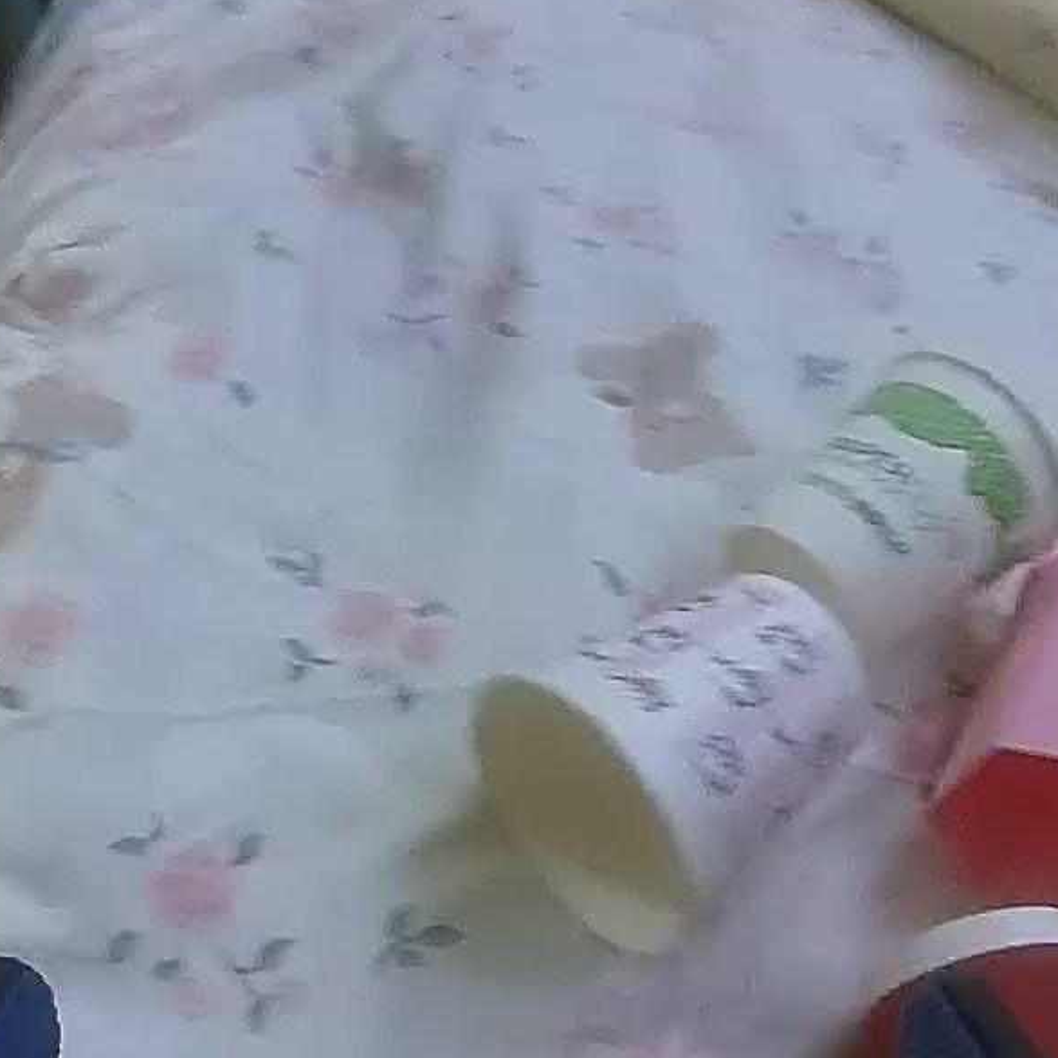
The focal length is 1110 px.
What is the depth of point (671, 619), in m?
0.243
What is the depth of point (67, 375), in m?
0.306
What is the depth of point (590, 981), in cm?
24.8
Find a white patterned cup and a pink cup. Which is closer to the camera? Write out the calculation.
White patterned cup: at (651, 756), depth ≈ 21.0 cm
Pink cup: at (1053, 804), depth ≈ 24.0 cm
Depths: 21.0 < 24.0
Answer: white patterned cup
